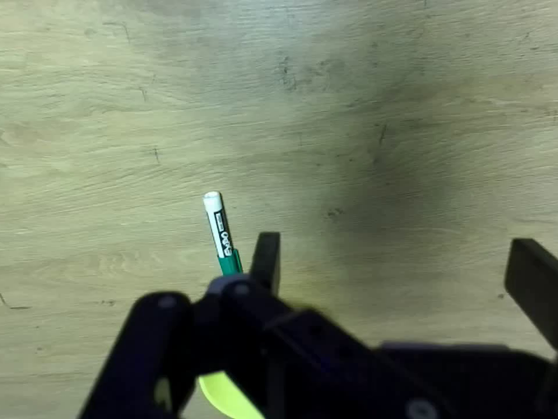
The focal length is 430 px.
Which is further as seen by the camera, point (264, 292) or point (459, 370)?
point (264, 292)

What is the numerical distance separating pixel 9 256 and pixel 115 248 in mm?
127

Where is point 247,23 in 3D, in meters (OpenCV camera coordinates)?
(-0.029, -0.174, 0.402)

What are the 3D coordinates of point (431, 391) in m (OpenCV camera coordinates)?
(0.026, 0.031, 0.072)

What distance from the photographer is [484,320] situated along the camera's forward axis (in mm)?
555

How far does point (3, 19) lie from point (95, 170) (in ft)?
0.517

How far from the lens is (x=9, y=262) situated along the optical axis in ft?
1.750

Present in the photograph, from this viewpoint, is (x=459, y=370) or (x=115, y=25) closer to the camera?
(x=459, y=370)

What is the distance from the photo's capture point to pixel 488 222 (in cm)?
48.7

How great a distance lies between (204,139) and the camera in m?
0.454

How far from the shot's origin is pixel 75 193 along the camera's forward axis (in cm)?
48.8

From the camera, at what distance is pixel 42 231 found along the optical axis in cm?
51.2

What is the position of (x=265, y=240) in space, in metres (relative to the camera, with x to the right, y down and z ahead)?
(-0.005, 0.010, 0.147)

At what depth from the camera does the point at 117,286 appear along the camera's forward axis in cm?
54.5

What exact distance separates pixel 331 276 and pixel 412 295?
11.1cm

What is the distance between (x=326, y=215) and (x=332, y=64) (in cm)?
16.6

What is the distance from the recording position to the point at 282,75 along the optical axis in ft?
1.384

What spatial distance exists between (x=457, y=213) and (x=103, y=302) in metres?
0.450

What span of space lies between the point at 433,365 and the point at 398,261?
442 mm

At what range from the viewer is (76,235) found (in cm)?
51.3

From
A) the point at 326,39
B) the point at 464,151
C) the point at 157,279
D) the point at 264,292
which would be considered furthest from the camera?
the point at 157,279

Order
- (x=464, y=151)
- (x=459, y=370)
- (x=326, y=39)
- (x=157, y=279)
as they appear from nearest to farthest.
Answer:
1. (x=459, y=370)
2. (x=326, y=39)
3. (x=464, y=151)
4. (x=157, y=279)

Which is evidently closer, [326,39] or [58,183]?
[326,39]
